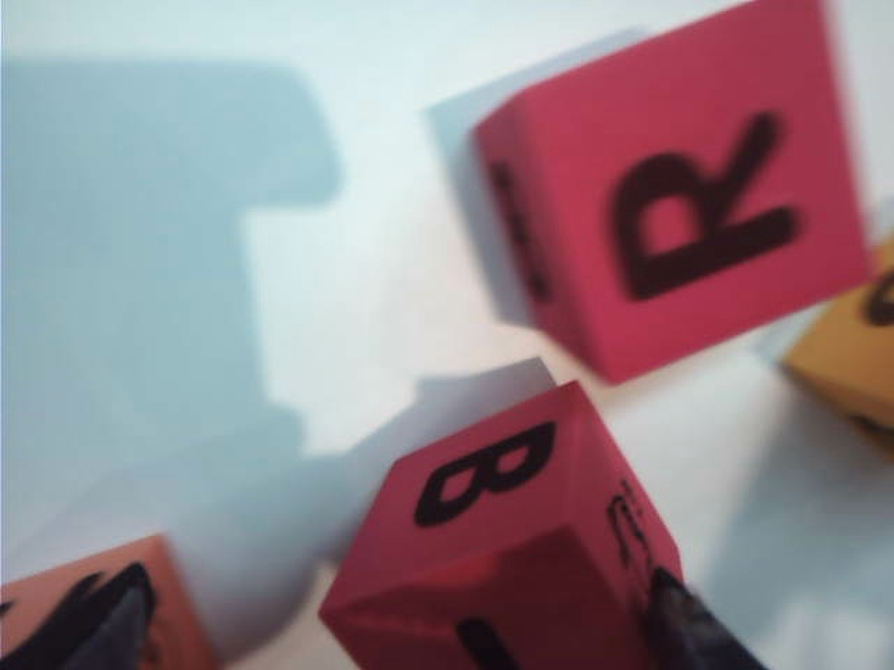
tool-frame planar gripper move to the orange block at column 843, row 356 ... Right by 0.097 meters / up by 0.004 meters
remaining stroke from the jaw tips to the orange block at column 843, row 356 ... 0.062 meters
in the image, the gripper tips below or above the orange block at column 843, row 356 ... Below
